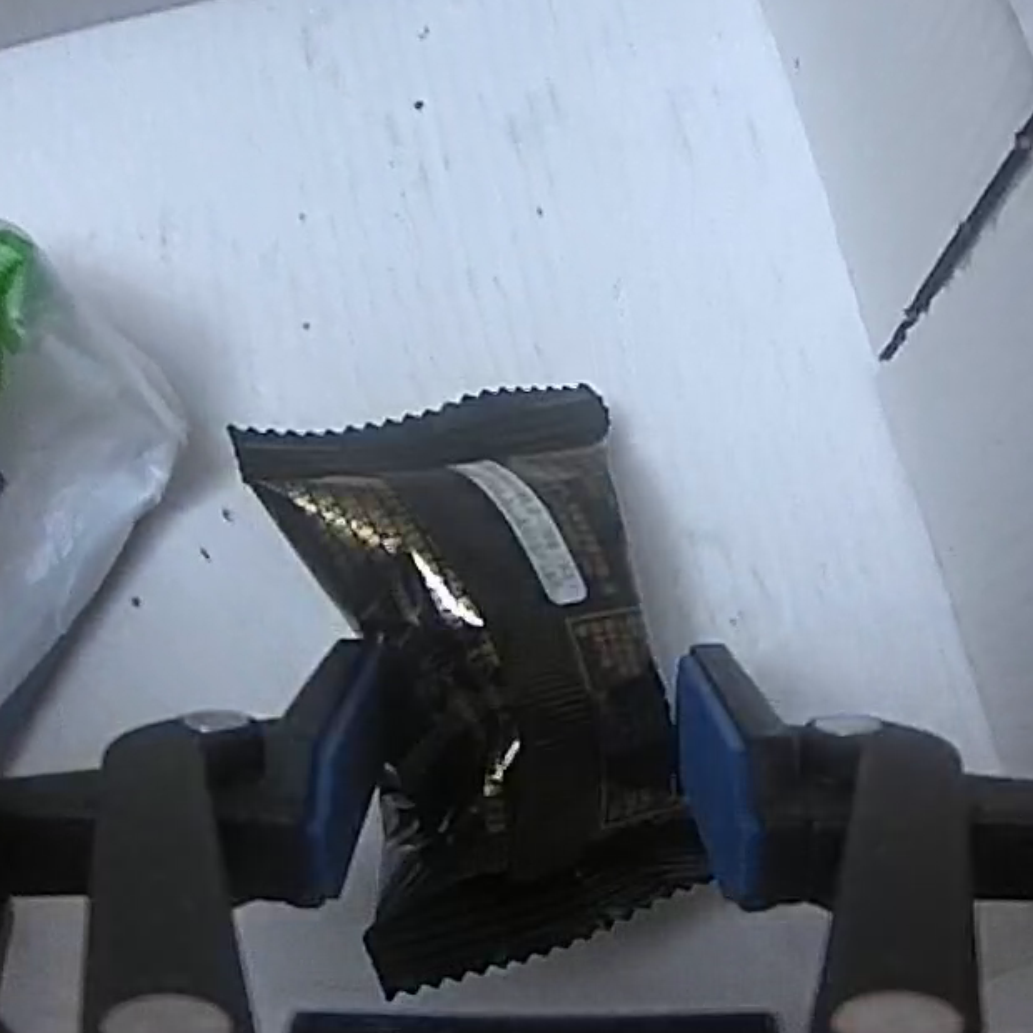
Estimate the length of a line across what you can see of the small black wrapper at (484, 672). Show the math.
Actual span ~ 6.7 cm
Edges: (417, 418), (558, 947)
Apparent span = sqrt((558 - 417)**2 + (947 - 418)**2) = 547 px
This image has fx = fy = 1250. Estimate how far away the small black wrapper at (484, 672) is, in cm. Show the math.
Distance from the camera = focal length * actual span / apparent span = 1250 * 6.7 / 547 = 15.3 cm
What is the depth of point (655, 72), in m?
0.225
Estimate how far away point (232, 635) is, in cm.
18.6
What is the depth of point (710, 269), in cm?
21.1
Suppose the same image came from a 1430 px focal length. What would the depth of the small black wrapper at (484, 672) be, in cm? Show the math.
Distance from the camera = focal length * actual span / apparent span = 1430 * 6.7 / 547 = 17.5 cm
